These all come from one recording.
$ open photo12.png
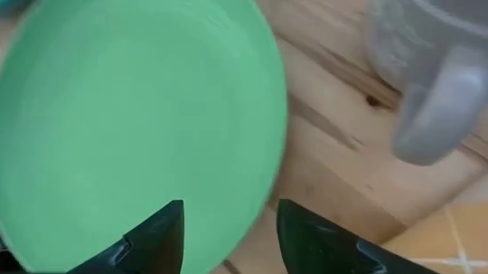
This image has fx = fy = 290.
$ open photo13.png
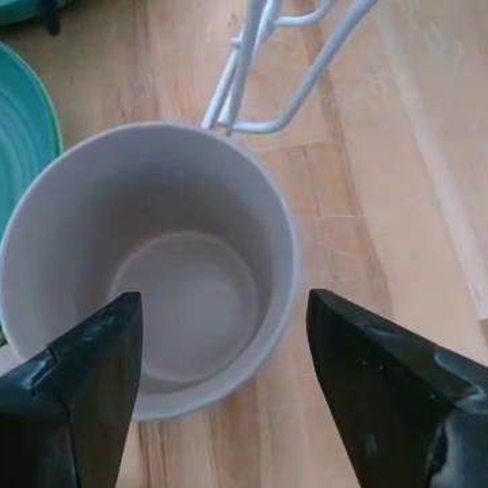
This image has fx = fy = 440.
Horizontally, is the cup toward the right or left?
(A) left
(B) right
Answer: (A)
